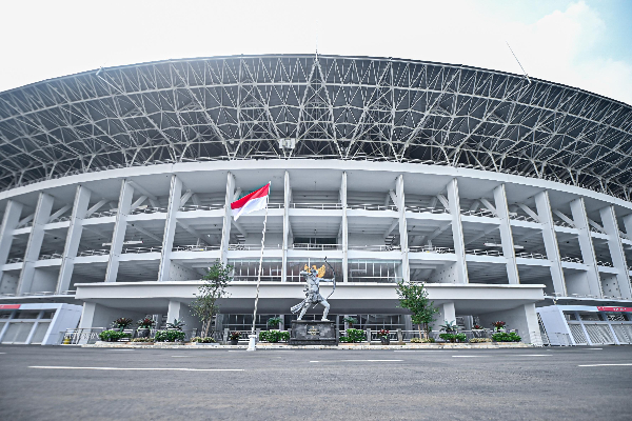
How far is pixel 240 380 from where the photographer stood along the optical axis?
20.5 feet

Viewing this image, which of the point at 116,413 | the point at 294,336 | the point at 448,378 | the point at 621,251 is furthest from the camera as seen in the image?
the point at 621,251

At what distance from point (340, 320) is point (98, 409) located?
3957 centimetres

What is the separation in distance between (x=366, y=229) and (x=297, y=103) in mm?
16895

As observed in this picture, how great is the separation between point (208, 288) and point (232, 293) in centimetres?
256

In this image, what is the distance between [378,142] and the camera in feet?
133

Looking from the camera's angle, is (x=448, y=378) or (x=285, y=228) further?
(x=285, y=228)

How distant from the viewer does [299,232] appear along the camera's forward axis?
4228 cm

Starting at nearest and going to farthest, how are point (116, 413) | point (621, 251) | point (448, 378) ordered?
point (116, 413), point (448, 378), point (621, 251)

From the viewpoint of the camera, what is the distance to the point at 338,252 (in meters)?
34.9

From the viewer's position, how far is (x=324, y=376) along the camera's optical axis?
22.7 feet

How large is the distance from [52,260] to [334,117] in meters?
35.6

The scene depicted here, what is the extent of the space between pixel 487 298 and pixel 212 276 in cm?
2477

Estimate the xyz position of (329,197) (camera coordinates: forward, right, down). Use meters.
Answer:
(43.31, 1.66, -1.66)

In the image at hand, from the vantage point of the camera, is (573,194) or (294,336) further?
(573,194)

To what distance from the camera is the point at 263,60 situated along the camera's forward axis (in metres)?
33.6

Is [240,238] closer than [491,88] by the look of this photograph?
No

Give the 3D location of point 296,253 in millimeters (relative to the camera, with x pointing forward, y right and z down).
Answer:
(34969, -1981, 4336)

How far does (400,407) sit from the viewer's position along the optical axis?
4098 mm

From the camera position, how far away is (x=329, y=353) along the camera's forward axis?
53.1ft

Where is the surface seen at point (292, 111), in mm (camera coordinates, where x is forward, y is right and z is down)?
(38719, -2667, -11203)

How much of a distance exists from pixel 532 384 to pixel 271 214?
3164 cm

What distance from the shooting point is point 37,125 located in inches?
1567
